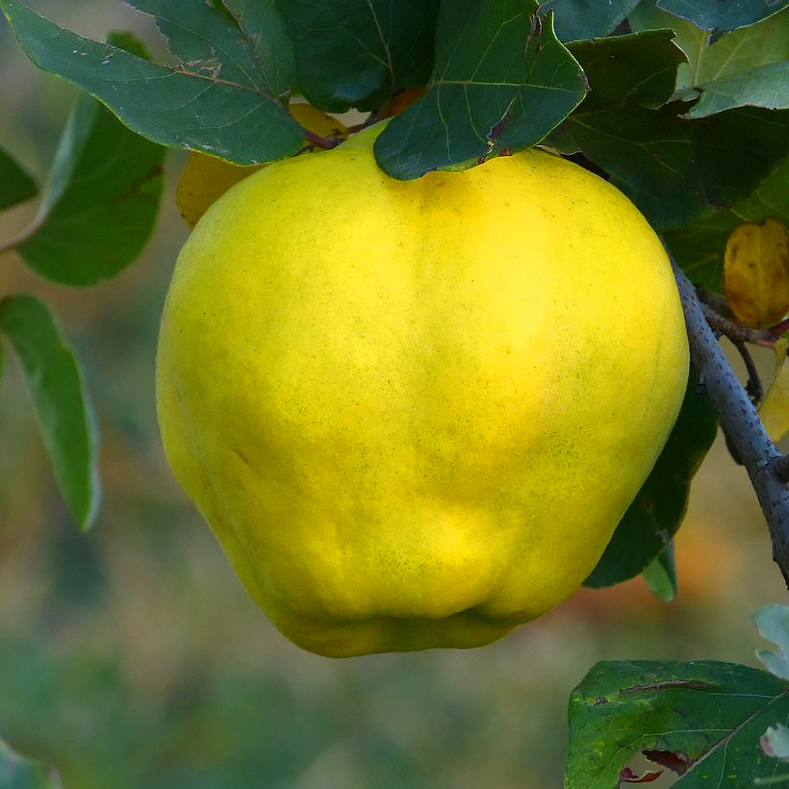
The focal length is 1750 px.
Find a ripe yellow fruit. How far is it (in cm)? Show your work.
Position in the image: (416, 389)
Endpoints: (192, 496), (670, 269)
Apparent span = √((670 − 192)² + (496 − 269)²) = 529 px
True span ≈ 8.2 cm
Distance from the camera = focal length × true span ÷ apparent span = 1750 × 8.2 ÷ 529 = 27.1 cm
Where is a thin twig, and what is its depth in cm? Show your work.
Position in the image: (751, 373)
Endpoints: (740, 340), (758, 406)
Apparent span = √((758 − 740)² + (406 − 340)²) = 68 px
True span ≈ 1.2 cm
Distance from the camera = focal length × true span ÷ apparent span = 1750 × 1.2 ÷ 68 = 30.9 cm
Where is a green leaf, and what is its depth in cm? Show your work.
Position in the image: (659, 495)
Endpoints: (609, 585), (709, 402)
Apparent span = √((709 − 609)² + (585 − 402)²) = 209 px
True span ≈ 4.0 cm
Distance from the camera = focal length × true span ÷ apparent span = 1750 × 4.0 ÷ 209 = 33.5 cm
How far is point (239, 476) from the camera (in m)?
0.28
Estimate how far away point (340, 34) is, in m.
0.30
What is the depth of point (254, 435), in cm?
27.0
